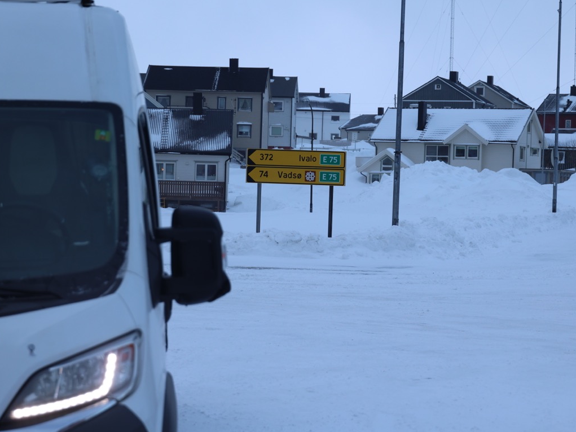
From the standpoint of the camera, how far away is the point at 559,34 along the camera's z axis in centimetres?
3502

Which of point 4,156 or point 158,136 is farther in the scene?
point 158,136

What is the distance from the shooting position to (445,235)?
19.7 metres

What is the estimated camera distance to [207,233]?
3.07 m

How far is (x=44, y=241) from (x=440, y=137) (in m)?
62.3

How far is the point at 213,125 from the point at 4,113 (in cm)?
5067

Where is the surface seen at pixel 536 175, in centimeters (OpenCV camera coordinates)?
(1979, -326, 6521)

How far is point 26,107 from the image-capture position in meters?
3.36

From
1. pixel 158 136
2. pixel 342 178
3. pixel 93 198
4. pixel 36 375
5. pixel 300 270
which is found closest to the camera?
pixel 36 375

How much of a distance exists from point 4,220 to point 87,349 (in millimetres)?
748

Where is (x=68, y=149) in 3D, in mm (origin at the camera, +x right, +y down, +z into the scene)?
(-892, -269, 3357)

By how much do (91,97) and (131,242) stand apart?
26.0 inches

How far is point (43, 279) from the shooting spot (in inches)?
117

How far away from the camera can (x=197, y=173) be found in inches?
2065

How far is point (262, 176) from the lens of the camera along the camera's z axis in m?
20.4

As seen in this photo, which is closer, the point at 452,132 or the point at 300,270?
the point at 300,270

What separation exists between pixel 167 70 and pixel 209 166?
2338 cm

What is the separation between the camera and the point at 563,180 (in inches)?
2791

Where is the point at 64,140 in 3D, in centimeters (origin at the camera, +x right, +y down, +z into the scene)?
(-91, -31, 336)

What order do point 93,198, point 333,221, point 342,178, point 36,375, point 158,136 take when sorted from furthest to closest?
1. point 158,136
2. point 333,221
3. point 342,178
4. point 93,198
5. point 36,375

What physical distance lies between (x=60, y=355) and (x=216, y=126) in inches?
2024

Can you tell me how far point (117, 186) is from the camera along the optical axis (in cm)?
321

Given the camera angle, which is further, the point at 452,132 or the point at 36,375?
the point at 452,132
